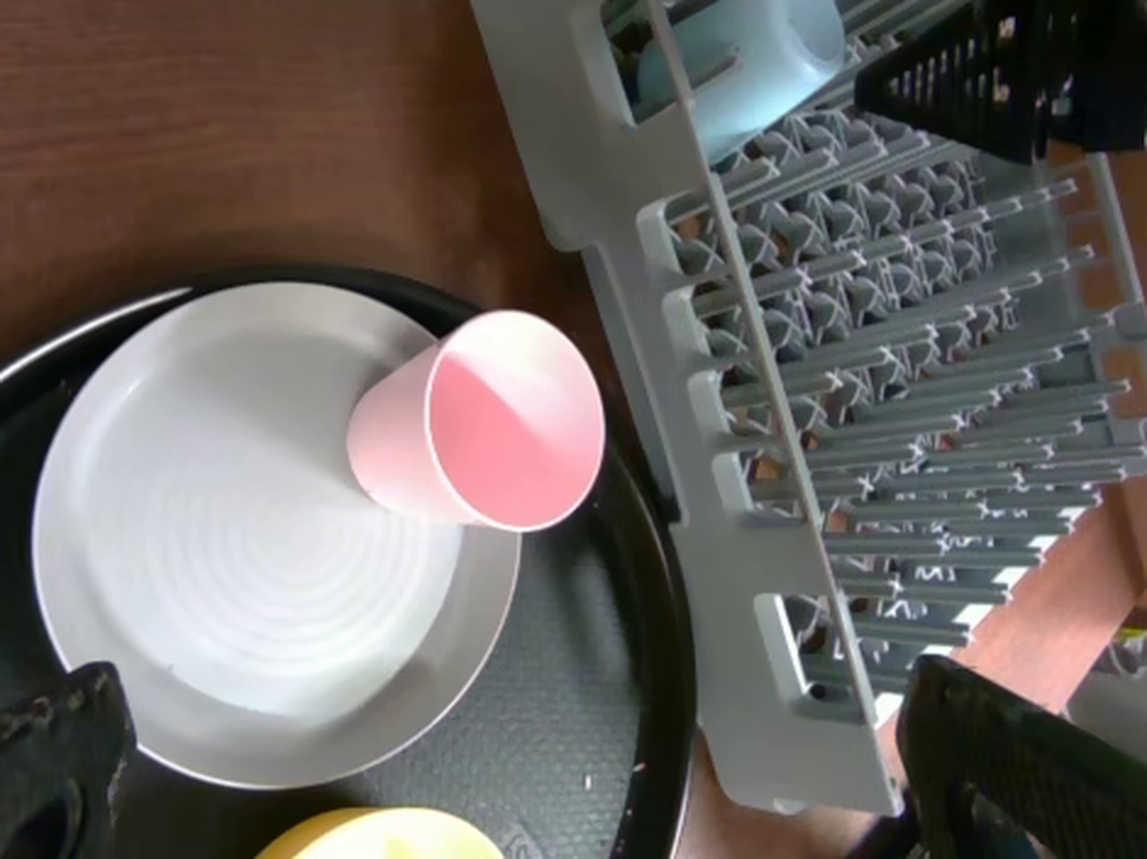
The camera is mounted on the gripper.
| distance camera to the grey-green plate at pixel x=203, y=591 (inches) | 11.4 |
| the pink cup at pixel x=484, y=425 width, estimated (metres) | 0.098 |
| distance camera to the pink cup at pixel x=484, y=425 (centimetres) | 32.3 |
